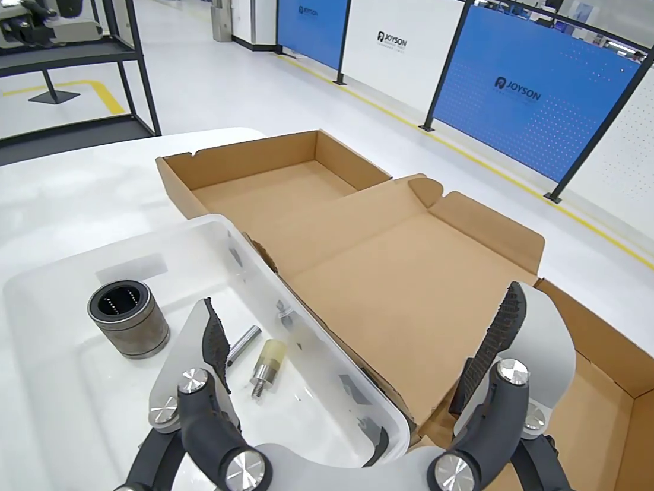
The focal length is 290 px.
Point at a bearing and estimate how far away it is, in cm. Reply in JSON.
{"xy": [128, 317], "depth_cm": 25.6}
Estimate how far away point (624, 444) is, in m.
0.33
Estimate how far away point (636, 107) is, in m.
1.68
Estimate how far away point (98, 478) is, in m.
0.23
